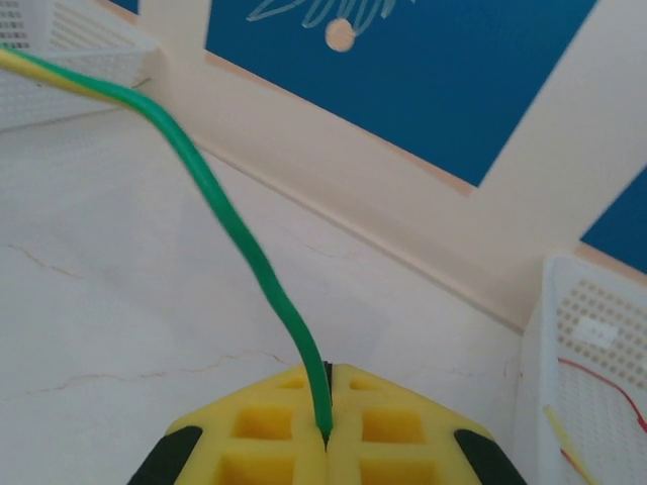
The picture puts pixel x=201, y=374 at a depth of 0.318 m.
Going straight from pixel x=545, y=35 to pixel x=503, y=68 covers 0.043 m.
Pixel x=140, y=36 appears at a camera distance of 0.581 m.
